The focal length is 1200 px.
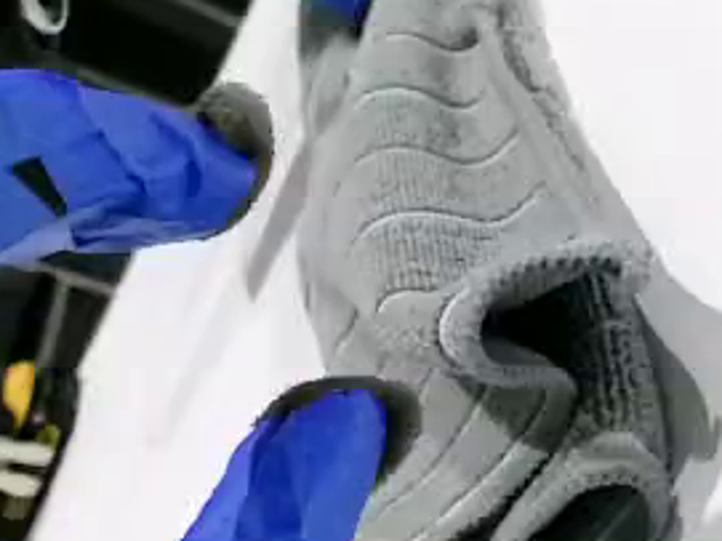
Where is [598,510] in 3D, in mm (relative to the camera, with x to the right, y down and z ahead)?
(33, 33, 165)

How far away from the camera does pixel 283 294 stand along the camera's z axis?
418 millimetres

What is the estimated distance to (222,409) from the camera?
0.446 m

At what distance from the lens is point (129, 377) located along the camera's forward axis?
2.143 ft

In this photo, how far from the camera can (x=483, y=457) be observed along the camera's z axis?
0.163 m

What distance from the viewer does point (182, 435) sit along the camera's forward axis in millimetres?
494

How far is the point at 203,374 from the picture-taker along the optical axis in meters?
0.492

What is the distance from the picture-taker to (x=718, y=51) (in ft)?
0.659

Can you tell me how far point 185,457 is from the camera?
0.477m

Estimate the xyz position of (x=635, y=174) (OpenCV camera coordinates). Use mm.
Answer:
(49, -17, 212)

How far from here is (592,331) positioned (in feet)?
0.540
